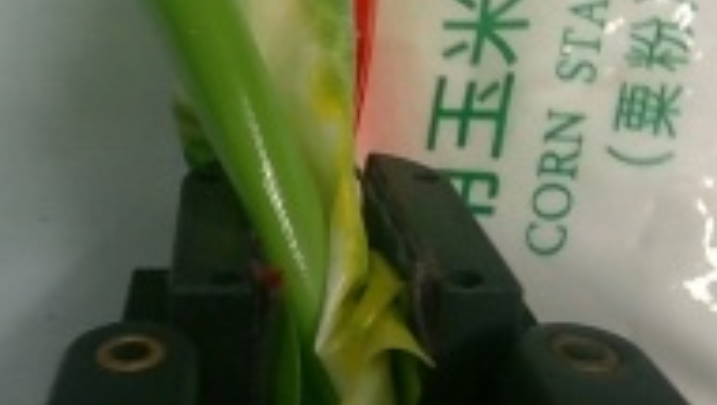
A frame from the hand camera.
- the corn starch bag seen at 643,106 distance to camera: 10.8 centimetres
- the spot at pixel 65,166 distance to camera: 11.6 centimetres
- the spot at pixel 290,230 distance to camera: 8.0 centimetres
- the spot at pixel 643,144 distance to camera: 10.8 centimetres
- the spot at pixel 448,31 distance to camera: 10.2 centimetres
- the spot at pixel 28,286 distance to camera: 10.7 centimetres
